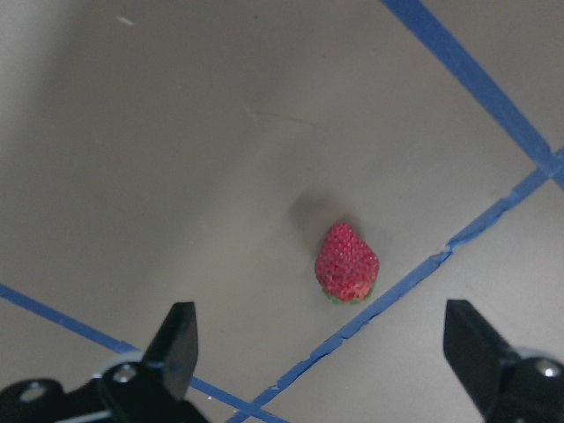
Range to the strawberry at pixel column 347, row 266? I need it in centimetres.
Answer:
19.4 centimetres
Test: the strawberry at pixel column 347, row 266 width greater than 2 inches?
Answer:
no
